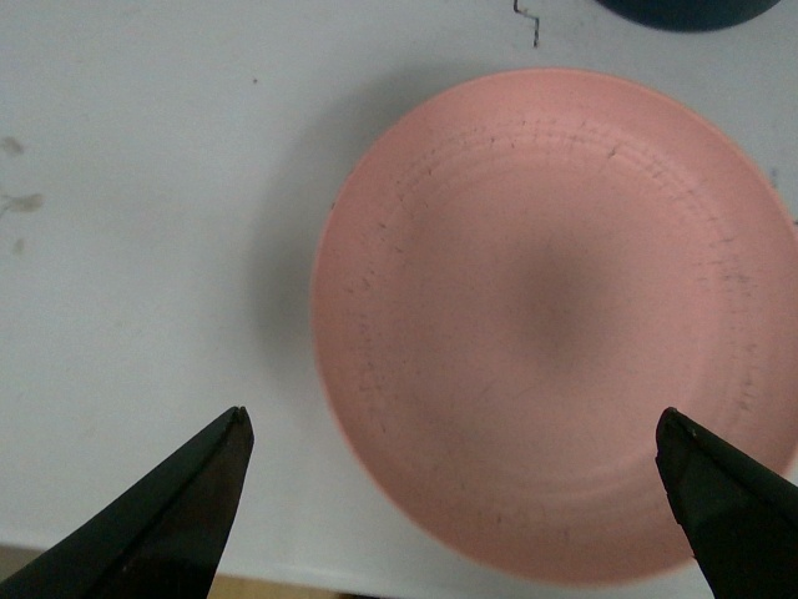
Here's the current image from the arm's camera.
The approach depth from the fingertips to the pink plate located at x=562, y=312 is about 11.9 cm.
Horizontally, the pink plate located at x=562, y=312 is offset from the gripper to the right.
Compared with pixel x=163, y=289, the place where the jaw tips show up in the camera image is lower.
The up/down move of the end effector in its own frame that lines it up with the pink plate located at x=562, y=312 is 4.7 cm down.
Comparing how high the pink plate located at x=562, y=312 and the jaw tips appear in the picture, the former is higher.
